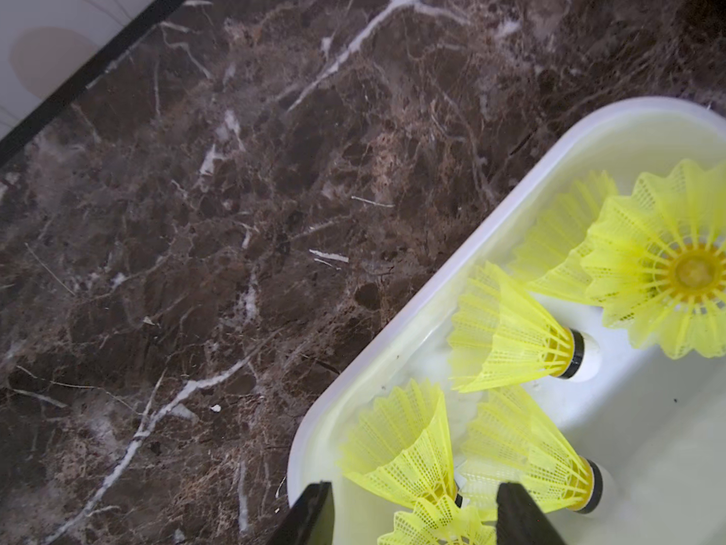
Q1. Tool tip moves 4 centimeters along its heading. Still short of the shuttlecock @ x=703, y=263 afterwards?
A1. Yes

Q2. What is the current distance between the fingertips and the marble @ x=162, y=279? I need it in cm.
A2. About 22.4 centimeters

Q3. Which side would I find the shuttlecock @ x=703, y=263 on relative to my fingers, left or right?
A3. Right

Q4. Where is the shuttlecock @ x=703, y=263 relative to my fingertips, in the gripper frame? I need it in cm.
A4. Right: 11.6 centimeters, then up: 3.9 centimeters, then forward: 6.8 centimeters

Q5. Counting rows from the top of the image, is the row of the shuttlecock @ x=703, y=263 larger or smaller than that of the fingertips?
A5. Smaller

